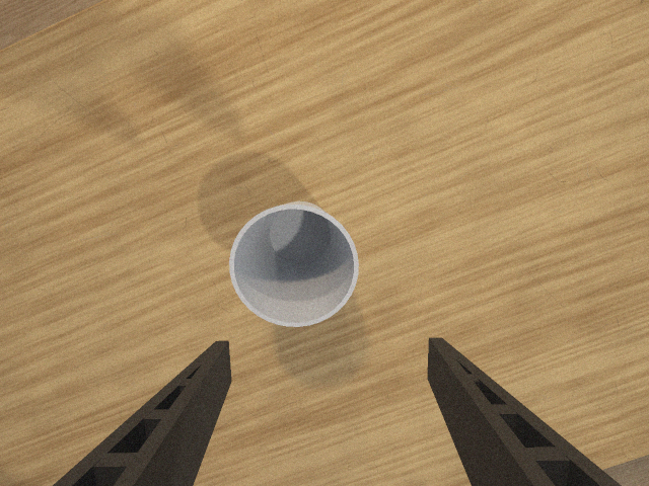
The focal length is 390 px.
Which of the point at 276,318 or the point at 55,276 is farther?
the point at 55,276

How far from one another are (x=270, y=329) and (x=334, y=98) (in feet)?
0.686

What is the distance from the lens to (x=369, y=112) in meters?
0.315

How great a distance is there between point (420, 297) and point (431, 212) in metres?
0.078

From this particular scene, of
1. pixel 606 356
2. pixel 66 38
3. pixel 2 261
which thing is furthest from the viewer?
pixel 606 356

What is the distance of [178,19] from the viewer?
295 mm

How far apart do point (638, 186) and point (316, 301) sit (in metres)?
0.290

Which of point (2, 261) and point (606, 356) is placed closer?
point (2, 261)

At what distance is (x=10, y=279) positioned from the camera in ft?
1.138

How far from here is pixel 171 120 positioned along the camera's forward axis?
31.4 cm

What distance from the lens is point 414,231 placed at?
0.341 meters

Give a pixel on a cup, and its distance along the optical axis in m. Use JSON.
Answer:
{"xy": [294, 264], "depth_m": 0.341}

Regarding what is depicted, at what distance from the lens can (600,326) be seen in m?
0.367

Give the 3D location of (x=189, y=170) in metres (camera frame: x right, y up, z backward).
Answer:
(-0.112, 0.060, -0.324)

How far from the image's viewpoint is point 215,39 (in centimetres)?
29.9

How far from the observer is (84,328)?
0.360 meters

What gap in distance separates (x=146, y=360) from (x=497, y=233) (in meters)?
0.340

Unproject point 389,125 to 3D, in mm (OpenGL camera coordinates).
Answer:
(53, 95, -317)
